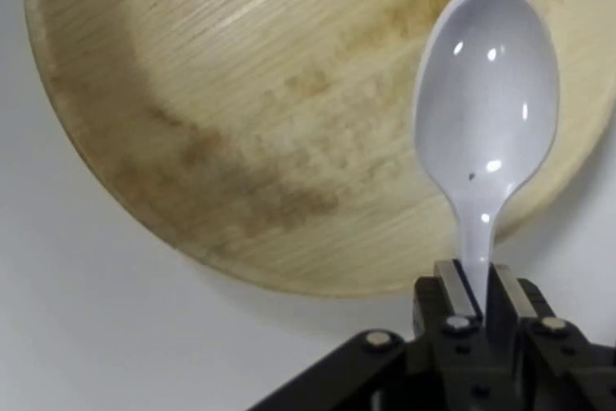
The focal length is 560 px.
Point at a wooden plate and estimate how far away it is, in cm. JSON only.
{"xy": [209, 207], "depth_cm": 24.5}
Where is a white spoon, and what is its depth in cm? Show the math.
Location: (488, 118)
Edge pixels: (413, 122), (546, 158)
Apparent span = sqrt((546 - 413)^2 + (158 - 122)^2) = 138 px
Actual span: about 4.1 cm
Distance = focal length * actual span / apparent span = 560 * 4.1 / 138 = 16.6 cm
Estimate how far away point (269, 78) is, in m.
0.253
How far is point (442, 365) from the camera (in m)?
0.108
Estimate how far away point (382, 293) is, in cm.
26.2
